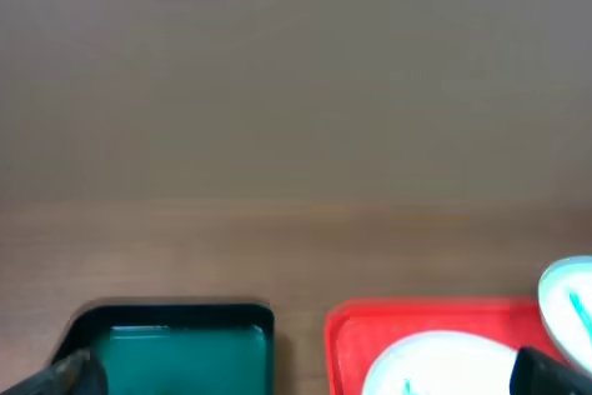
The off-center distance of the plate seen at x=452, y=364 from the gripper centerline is 136 mm right.
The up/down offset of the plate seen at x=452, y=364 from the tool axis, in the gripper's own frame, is 216 mm down.
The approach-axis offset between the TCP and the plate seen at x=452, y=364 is 218 mm.
